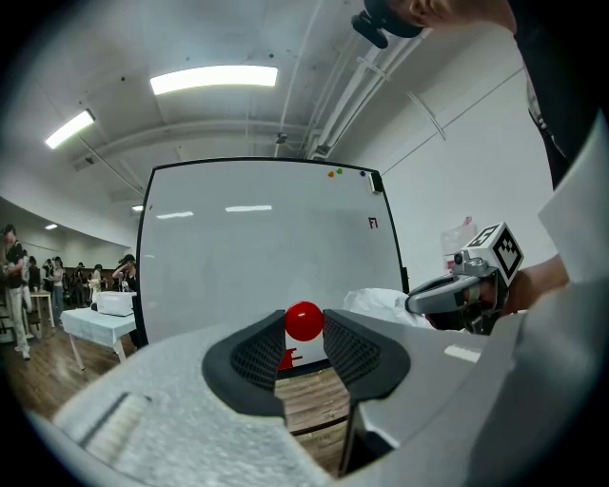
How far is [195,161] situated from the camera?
0.51 metres

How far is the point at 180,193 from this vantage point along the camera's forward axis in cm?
47.3

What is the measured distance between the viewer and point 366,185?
0.72m

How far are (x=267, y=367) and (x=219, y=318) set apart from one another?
492mm

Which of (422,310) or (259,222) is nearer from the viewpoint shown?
(422,310)

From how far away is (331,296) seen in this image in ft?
1.78

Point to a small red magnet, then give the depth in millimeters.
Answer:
[304,320], 100 millimeters

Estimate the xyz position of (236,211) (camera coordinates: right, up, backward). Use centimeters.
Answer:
(-26.3, 11.9, -52.0)

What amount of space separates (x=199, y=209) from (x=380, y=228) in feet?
2.70

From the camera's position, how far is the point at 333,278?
560 millimetres

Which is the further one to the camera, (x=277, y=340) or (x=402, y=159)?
(x=402, y=159)

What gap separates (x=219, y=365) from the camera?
4.0 centimetres

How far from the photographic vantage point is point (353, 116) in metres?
1.28

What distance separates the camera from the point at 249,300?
467mm

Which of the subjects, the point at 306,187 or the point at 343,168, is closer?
the point at 306,187

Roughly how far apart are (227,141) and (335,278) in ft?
9.70

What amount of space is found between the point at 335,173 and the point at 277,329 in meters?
0.74

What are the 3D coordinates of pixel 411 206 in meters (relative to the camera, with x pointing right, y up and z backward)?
(1.027, 0.339, -1.170)
